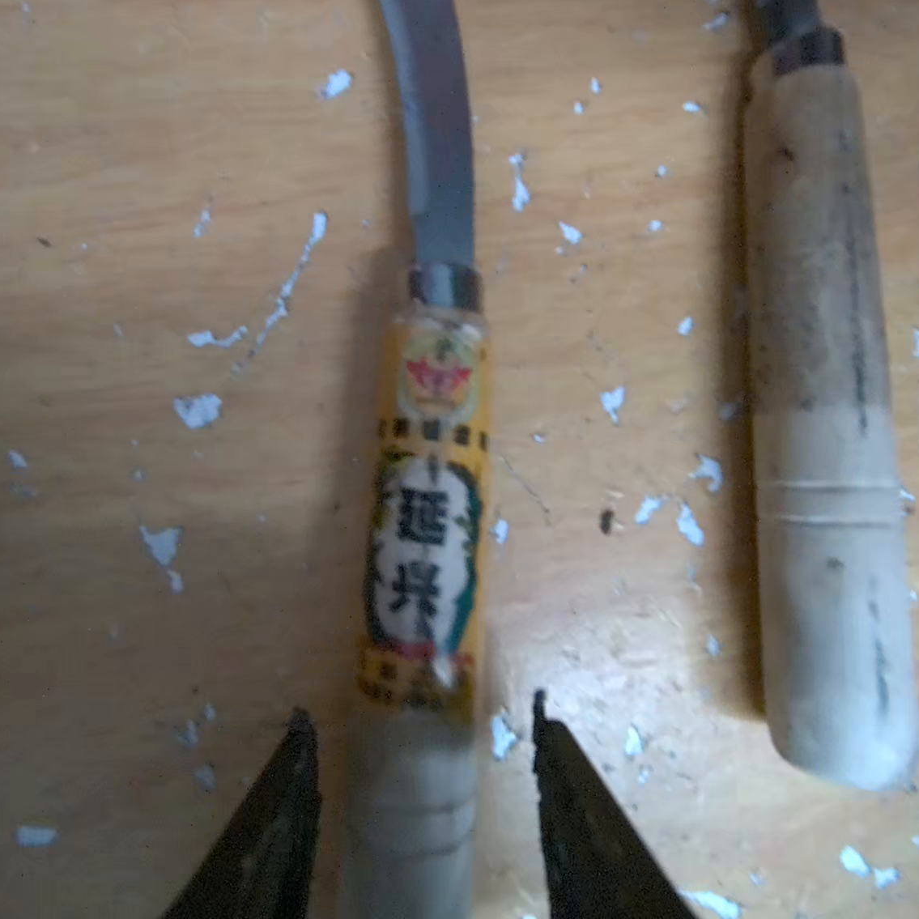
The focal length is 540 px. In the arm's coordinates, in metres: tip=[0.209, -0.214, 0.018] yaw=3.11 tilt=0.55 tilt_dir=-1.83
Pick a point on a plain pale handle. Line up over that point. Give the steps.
Plain pale handle: at (844, 718)
Where the gripper would land: (418, 747)
Gap right in the image ~ 0.075 m
Gap up in the image ~ 0.004 m
Image right, in the arm's axes = (cos(yaw), sin(yaw)) = (cos(3.11), sin(3.11)) = (-1.000, 0.032)
Image up, in the arm's axes = (-sin(yaw), cos(yaw)) = (-0.032, -1.000)
Move = gap right * image right + gap up * image up = 0.075 * (-1.000, 0.032) + 0.004 * (-0.032, -1.000) = (-0.075, -0.002) m
New position = tip + move = (0.209, -0.214) + (-0.075, -0.002) = (0.134, -0.216) m
Distance to move = sqrt((-0.075)**2 + (-0.002)**2) = 0.075 m
Lined up to begin with (within 0.02 m)? 0.075 >= 0.02, so no
